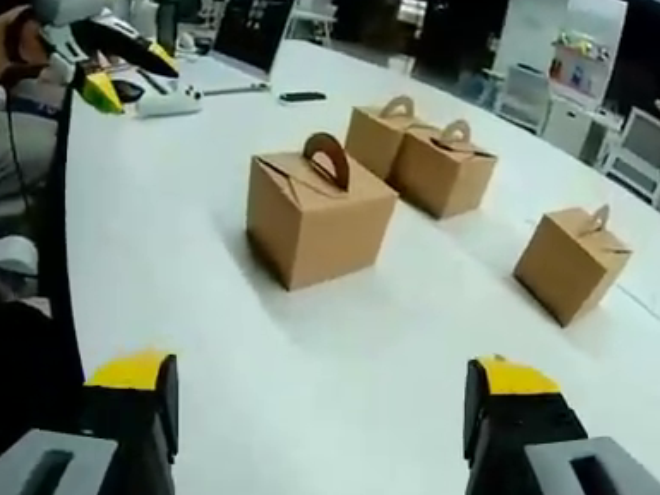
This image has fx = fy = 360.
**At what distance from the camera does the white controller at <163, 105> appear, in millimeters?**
In camera coordinates, the white controller at <163, 105> has a depth of 548 mm.

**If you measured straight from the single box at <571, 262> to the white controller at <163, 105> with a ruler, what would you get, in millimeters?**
Taking depth into account, the single box at <571, 262> and the white controller at <163, 105> are 643 mm apart.

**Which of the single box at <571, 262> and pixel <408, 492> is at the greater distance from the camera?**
Between the single box at <571, 262> and pixel <408, 492>, the object deeper in the scene is the single box at <571, 262>.

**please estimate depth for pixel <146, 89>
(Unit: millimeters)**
Pixel <146, 89> appears at a camera distance of 671 mm.

